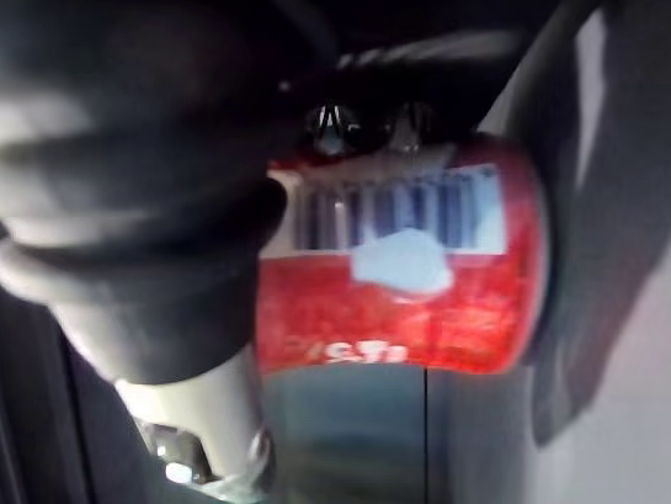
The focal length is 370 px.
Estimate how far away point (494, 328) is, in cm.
8.6
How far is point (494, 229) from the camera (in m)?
0.083
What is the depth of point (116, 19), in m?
0.039
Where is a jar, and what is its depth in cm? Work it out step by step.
Pixel: (427, 276)
Endpoints: (401, 151), (402, 363)
Apparent size = sqrt((402 - 401)**2 + (363 - 151)**2) = 212 px
True size ~ 5.2 cm
Depth = focal length * true size / apparent size = 370 * 5.2 / 212 = 9.1 cm
